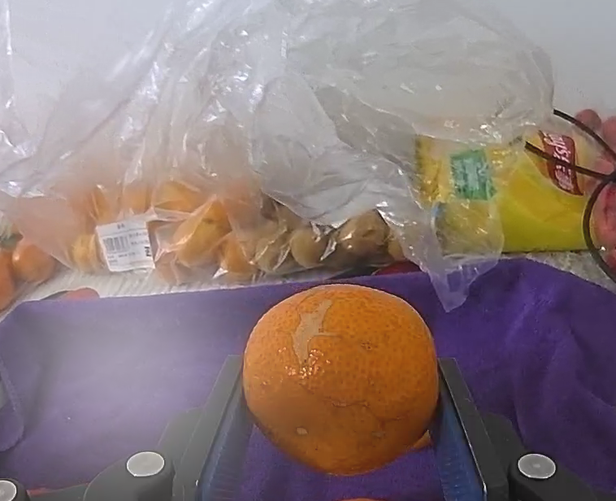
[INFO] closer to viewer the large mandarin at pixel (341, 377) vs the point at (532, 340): the large mandarin at pixel (341, 377)
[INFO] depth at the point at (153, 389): 10.5 in
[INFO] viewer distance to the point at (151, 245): 13.1 in
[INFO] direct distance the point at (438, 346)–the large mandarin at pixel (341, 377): 6.6 in
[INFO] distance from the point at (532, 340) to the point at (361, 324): 5.7 in
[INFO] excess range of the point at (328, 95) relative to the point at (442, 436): 5.4 in
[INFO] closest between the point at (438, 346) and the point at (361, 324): the point at (361, 324)
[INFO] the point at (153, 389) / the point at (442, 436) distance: 8.2 in
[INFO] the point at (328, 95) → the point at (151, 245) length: 6.7 in
